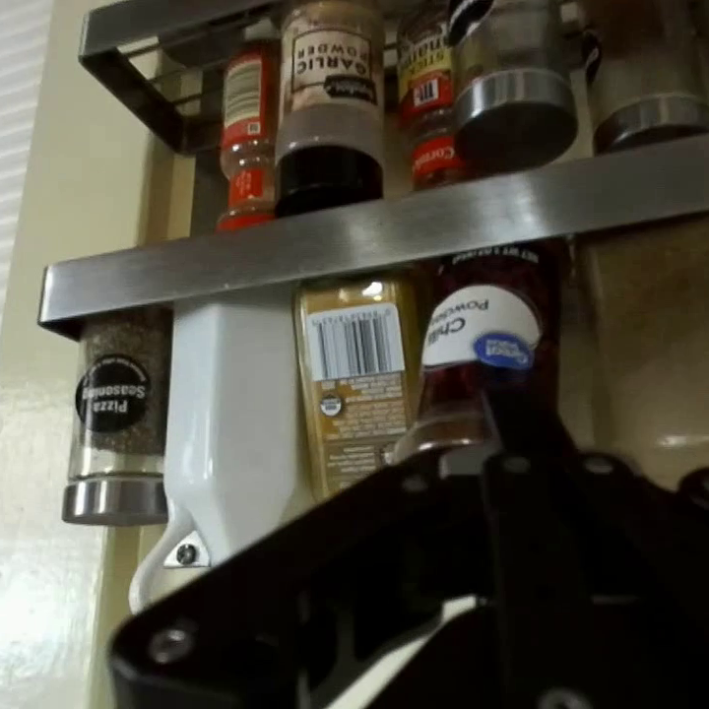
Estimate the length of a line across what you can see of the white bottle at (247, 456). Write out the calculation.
Real size ~ 5.2 cm
Endpoints: (167, 443), (302, 465)
Size in the image = sqrt((302 - 167)**2 + (465 - 443)**2) = 137 px
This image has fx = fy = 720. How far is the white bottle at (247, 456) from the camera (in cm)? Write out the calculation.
Distance = focal length * real size / size in the image = 720 * 5.2 / 137 = 27.3 cm
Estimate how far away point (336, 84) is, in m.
0.282
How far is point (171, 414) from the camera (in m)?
0.272
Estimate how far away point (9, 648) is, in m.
0.322
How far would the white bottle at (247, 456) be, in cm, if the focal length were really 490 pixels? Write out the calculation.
Distance = focal length * real size / size in the image = 490 * 5.2 / 137 = 18.6 cm
